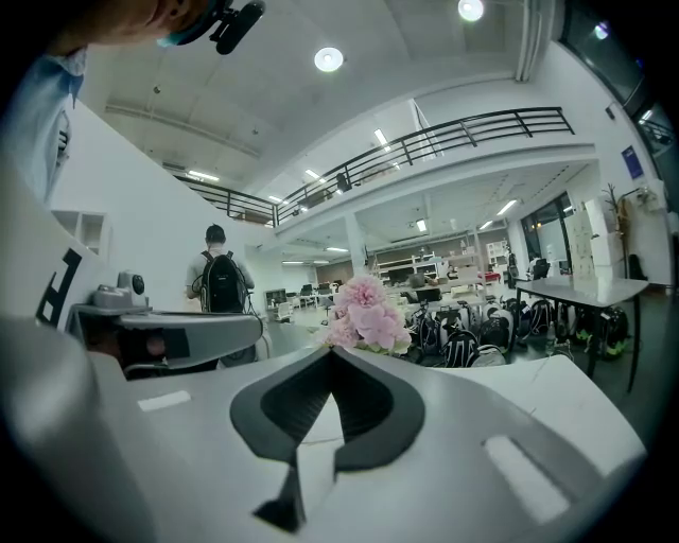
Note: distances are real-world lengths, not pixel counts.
range the spot at pixel 389,162 to the spot at pixel 357,202: 1.25 m.
nearer item, the spot at pixel 357,202 vs the spot at pixel 344,154: The spot at pixel 357,202.
dist the spot at pixel 292,234 to the spot at pixel 384,184: 2.56 m.
depth difference (the spot at pixel 292,234 farther than the spot at pixel 423,140): 1.67 m.
camera range to the spot at pixel 384,184: 2.61 m.
estimated 3D distance, the spot at pixel 344,154 to the spot at pixel 423,140: 3.61 m.
depth at the spot at pixel 434,177: 2.22 m.
